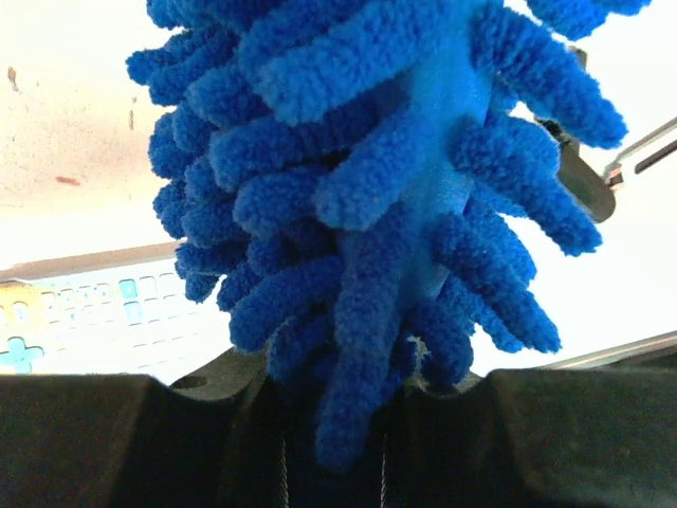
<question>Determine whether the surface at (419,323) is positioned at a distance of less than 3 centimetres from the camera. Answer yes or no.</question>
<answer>No</answer>
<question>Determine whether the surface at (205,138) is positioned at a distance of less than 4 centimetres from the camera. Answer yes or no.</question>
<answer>No</answer>
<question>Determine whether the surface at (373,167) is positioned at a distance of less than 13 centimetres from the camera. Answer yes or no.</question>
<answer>Yes</answer>
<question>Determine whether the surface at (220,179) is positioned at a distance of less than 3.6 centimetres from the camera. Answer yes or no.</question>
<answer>No</answer>
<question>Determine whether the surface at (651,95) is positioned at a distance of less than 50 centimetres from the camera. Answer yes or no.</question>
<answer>Yes</answer>
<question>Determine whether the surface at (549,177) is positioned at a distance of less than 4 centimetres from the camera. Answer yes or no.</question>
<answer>No</answer>
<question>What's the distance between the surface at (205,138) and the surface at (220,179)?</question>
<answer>1.5 centimetres</answer>
